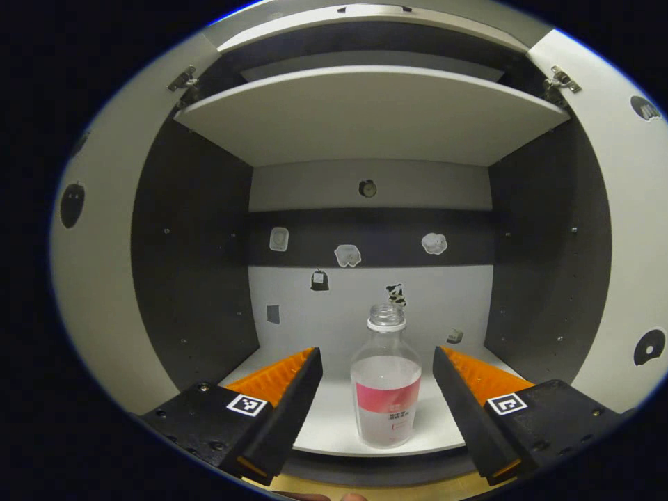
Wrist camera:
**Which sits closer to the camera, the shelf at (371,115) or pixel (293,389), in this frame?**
pixel (293,389)

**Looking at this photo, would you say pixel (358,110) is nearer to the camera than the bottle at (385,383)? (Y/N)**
N

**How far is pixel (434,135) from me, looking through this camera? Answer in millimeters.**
273

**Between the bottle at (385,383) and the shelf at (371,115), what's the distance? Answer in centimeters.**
33.6

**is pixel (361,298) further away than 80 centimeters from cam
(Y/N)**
N

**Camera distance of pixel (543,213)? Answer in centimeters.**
20.1

